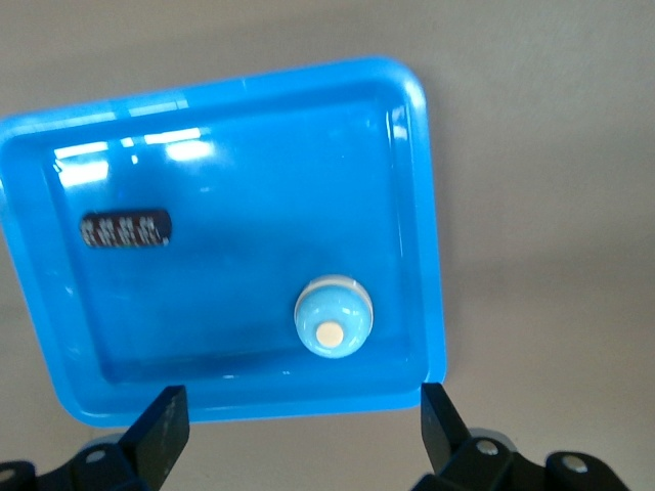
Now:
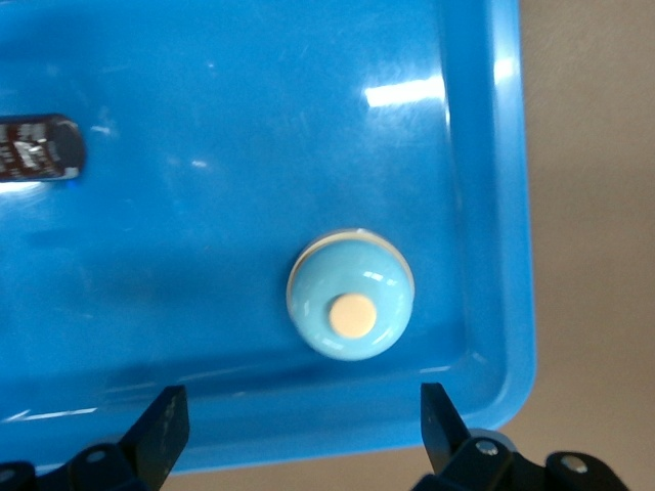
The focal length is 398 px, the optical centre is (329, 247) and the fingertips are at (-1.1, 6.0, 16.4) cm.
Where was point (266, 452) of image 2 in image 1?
[280, 410]
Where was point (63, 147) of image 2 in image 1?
[162, 230]
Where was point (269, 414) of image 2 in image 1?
[283, 386]
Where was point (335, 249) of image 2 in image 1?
[322, 292]
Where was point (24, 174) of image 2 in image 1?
[139, 244]
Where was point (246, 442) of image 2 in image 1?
[267, 403]
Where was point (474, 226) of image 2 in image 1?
[410, 280]
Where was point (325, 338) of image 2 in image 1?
[315, 345]
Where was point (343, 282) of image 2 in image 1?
[325, 313]
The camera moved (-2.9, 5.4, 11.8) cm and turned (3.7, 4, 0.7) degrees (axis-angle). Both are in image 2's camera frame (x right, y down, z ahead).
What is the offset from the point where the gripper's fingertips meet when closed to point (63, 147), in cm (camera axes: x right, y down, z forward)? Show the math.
Same point in image 1: (162, 230)
Lens distortion: small
Corrected for the turn = (162, 230) rotated by (-3.7, -4, -0.7) degrees = (128, 258)
Shift in y = 258 − 147 = 111 px
Pixels from centre = 258 − 247 = 11 px
Depth = (focal length × move down − pixels from centre × move ahead) ÷ shift = (398 × 5.4 − 11 × 11.8) ÷ 111 = (2149.2 − 129.8) ÷ 111 = 2019.4 ÷ 111 = 18.2 cm
Right of the camera = (x − centre x) × depth ÷ focal length = (63 − 329) × 18.2 ÷ 398 = -12.2 cm
Down from the camera = (y − centre y) × depth ÷ focal length = (147 − 247) × 18.2 ÷ 398 = -4.6 cm
From the fingertips = (right, down, depth) − fingertips = (-12.2, -4.6, 18.2) − (-1.1, 6.0, 16.4) = (-11.1, -10.6, 1.8) cm
Between the fingers? no
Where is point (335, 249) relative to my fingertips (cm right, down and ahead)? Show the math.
Same point in image 1: (322, 292)
Lens distortion: small
Corrected for the turn = (322, 292) rotated by (-3.7, -4, -0.7) degrees = (295, 319)
Shift in y = 319 − 249 = 70 px
Pixels from centre = 319 − 247 = 72 px
Depth = (focal length × move down − pixels from centre × move ahead) ÷ shift = (398 × 5.4 − 72 × 11.8) ÷ 70 = (2149.2 − 849.6) ÷ 70 = 1299.6 ÷ 70 = 18.6 cm
Right of the camera = (x − centre x) × depth ÷ focal length = (335 − 329) × 18.6 ÷ 398 = 0.3 cm
Down from the camera = (y − centre y) × depth ÷ focal length = (249 − 247) × 18.6 ÷ 398 = 0.1 cm
From the fingertips = (right, down, depth) − fingertips = (0.3, 0.1, 18.6) − (-1.1, 6.0, 16.4) = (1.4, -5.9, 2.2) cm
Between the fingers? no
